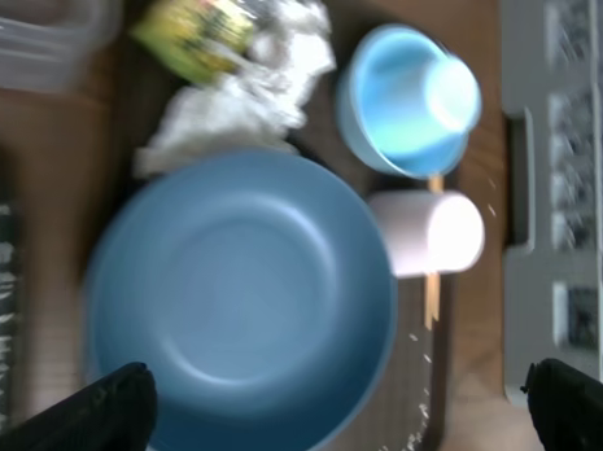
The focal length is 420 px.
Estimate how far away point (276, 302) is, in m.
0.317
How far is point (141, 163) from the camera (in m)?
0.274
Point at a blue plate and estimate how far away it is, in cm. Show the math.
Location: (241, 284)
Edge pixels: (90, 310), (395, 305)
Apparent size = sqrt((395 - 90)^2 + (310 - 305)^2) = 305 px
True size ≈ 20.0 cm
Distance = focal length * true size / apparent size = 420 * 20.0 / 305 = 27.5 cm
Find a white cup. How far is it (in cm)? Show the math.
Location: (432, 227)
Edge pixels: (383, 236), (483, 224)
Apparent size = sqrt((483 - 383)^2 + (236 - 224)^2) = 101 px
True size ≈ 7.6 cm
Distance = focal length * true size / apparent size = 420 * 7.6 / 101 = 31.6 cm
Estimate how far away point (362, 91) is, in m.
0.336
